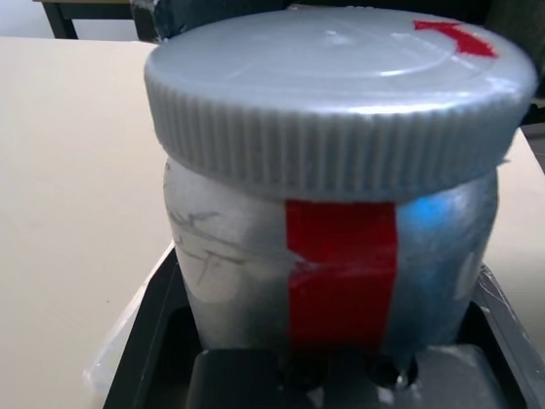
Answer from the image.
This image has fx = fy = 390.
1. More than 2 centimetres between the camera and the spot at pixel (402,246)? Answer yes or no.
yes
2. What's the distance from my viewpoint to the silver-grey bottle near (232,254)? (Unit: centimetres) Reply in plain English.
Approximately 6 centimetres.
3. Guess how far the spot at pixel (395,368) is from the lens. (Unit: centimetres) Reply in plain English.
Roughly 6 centimetres from the viewpoint.
